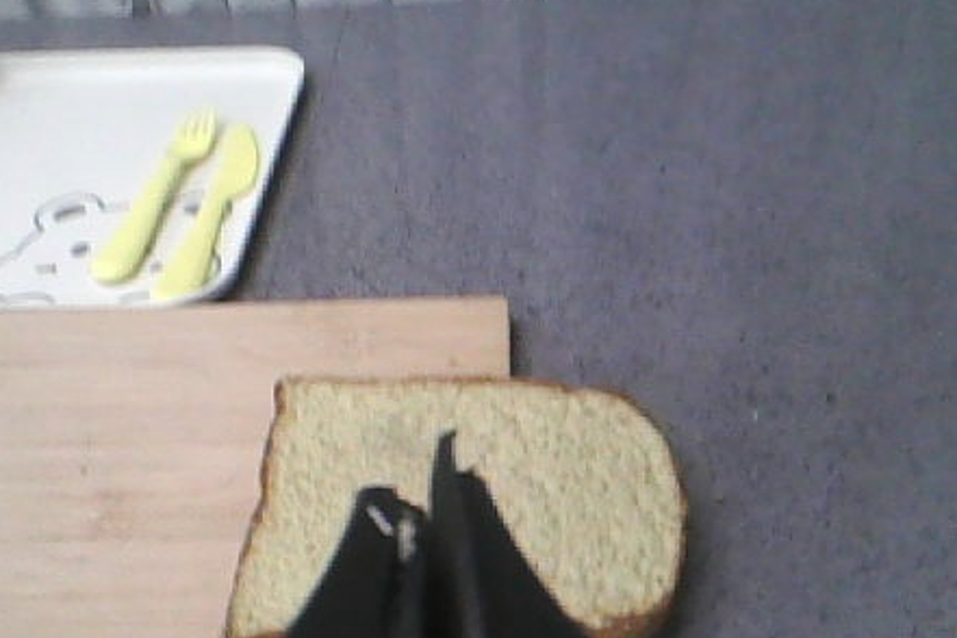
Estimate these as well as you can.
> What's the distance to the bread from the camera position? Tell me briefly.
Depth: 357 millimetres.
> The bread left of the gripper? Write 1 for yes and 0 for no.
0
